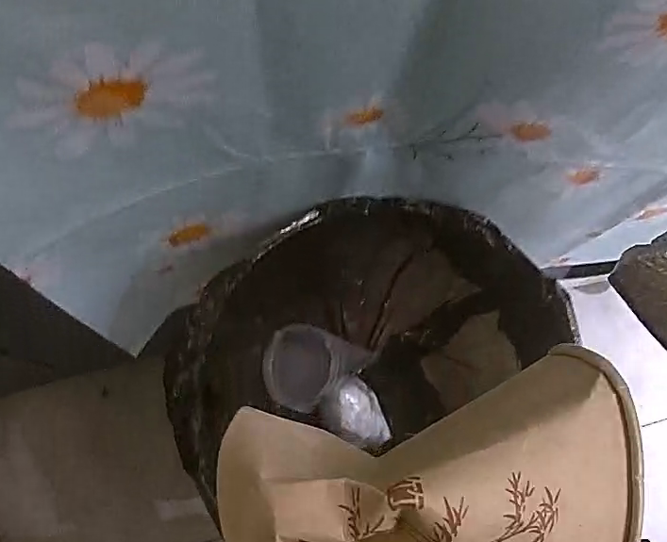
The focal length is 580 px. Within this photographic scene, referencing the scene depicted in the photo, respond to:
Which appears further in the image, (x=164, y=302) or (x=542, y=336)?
(x=164, y=302)

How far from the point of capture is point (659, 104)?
21.5cm

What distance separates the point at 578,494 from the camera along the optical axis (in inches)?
3.45

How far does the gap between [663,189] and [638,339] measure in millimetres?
739

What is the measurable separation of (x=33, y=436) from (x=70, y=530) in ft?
0.487

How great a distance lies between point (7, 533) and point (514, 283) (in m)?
0.816

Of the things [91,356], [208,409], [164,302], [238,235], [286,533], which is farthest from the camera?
[91,356]

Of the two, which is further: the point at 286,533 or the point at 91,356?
the point at 91,356

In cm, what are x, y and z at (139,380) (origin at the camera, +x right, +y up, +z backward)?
(-28.9, -14.6, -81.5)

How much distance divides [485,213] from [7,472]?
787 millimetres

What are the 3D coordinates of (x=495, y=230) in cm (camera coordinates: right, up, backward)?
(9.6, 2.6, -34.3)

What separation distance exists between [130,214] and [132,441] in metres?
0.631

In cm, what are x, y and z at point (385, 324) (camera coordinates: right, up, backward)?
(4.0, -4.1, -44.2)

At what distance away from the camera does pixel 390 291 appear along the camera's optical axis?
0.427m

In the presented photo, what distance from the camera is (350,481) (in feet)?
0.293

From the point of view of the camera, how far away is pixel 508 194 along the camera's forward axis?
1.080 ft

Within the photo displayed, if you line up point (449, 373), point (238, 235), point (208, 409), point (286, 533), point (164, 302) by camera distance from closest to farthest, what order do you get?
point (286, 533) < point (208, 409) < point (238, 235) < point (164, 302) < point (449, 373)

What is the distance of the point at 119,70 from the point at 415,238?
0.253 m

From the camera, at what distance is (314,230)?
1.126 feet

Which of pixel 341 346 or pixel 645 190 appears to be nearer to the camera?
pixel 645 190

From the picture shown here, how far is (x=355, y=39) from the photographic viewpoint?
17.3 centimetres

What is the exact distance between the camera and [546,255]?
1.523ft

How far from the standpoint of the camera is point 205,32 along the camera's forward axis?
0.505 feet
